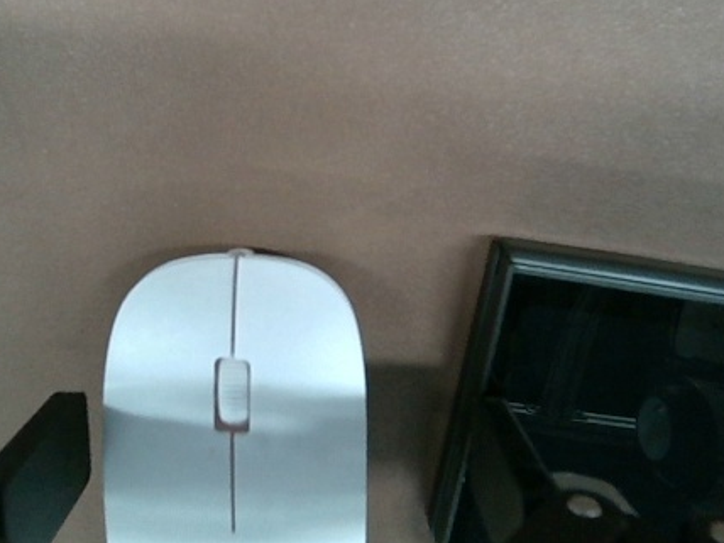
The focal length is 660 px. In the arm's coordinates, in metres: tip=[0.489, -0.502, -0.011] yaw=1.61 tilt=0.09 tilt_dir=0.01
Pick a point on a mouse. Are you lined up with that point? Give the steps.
Mouse: at (235, 450)
Where the gripper would land: (280, 434)
Offset right in the image: about -0.006 m
Offset up in the image: about 0.013 m (measured in the arm's xy plane; from this camera angle, the point appears below the landing spot)
Image right, in the arm's axes = (cos(yaw), sin(yaw)) = (cos(1.61), sin(1.61)) = (-0.039, 0.999)
Image up, in the arm's axes = (-sin(yaw), cos(yaw)) = (-0.999, -0.039)
Move = offset right * image right + offset up * image up = -0.006 * (-0.039, 0.999) + 0.013 * (-0.999, -0.039) = (-0.013, -0.007) m
Goal = tip + move = (0.489, -0.502) + (-0.013, -0.007) = (0.476, -0.509) m
Distance to move = sqrt((-0.013)^2 + (-0.007)^2) = 0.015 m
Lined up (within 0.02 m)? 0.015 < 0.02, so yes
